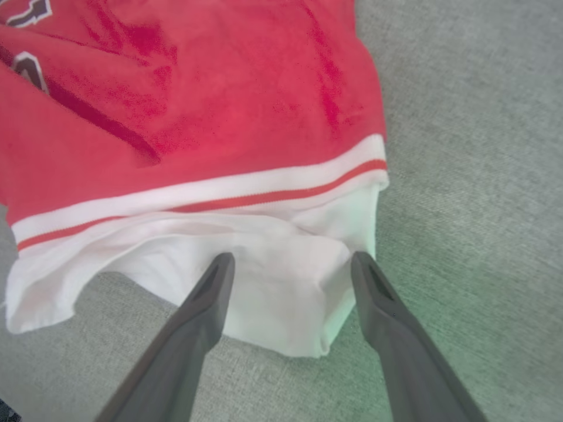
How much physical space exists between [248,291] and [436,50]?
0.122 meters

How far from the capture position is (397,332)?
2.76 inches

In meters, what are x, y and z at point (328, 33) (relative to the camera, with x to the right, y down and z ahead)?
(0.017, -0.065, 0.105)

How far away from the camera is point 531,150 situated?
107 millimetres

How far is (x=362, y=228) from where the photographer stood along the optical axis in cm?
10.1

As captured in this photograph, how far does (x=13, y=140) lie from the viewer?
0.117 meters

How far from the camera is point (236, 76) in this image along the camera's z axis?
110mm

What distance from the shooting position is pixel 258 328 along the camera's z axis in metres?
0.109

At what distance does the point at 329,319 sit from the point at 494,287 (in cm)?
6.4

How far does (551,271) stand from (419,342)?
77 mm

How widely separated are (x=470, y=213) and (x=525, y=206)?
0.021m

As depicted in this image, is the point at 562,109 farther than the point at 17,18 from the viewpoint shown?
No

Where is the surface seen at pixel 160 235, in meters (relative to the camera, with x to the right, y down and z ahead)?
(-0.044, 0.009, 0.106)

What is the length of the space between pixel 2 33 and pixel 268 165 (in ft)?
0.441

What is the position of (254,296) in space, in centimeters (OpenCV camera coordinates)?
(-1.0, 3.2, 10.7)

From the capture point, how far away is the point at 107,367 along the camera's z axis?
0.437 feet

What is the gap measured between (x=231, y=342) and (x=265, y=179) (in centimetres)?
7.1

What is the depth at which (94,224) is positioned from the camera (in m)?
0.113

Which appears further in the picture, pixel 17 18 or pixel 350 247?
pixel 17 18

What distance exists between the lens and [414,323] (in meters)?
0.072
